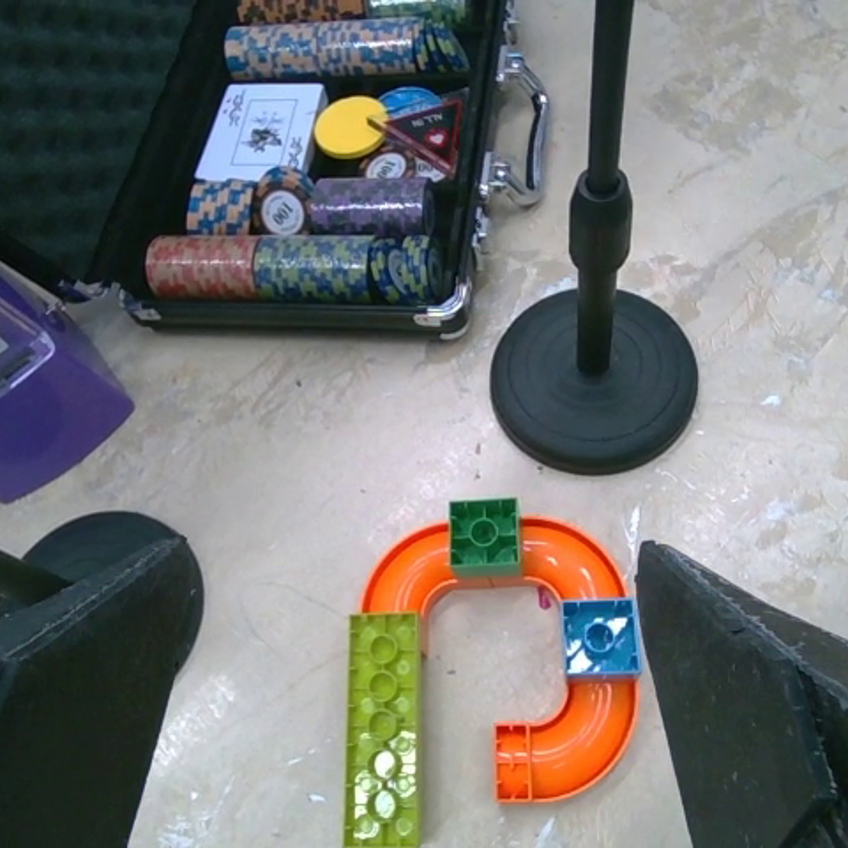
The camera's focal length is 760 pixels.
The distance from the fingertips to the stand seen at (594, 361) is 10.1 in.
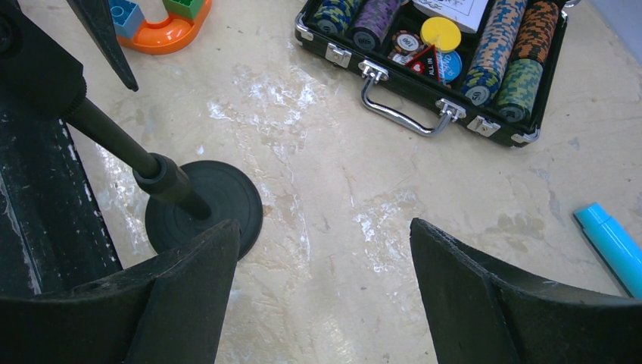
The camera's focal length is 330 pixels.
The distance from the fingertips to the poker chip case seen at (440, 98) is 10.8 in.
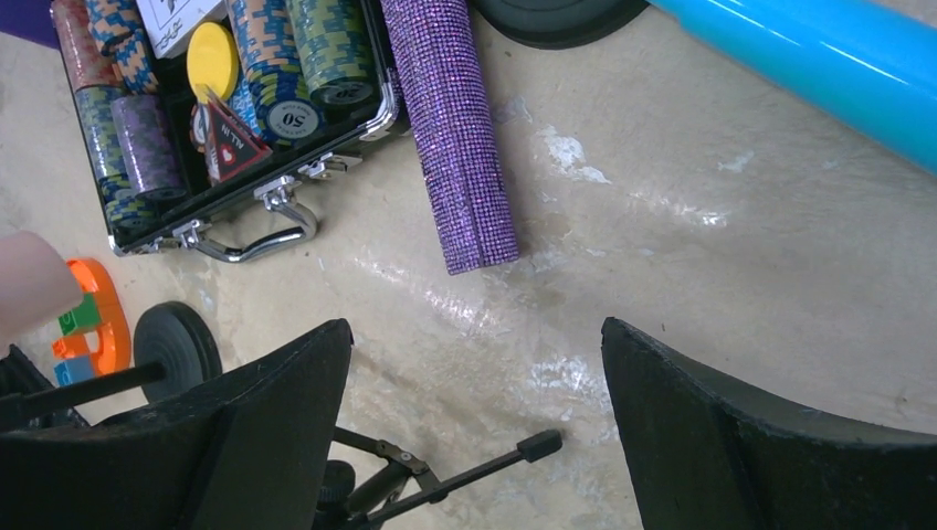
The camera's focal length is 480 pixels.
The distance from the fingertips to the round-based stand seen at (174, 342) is 13.6 in.
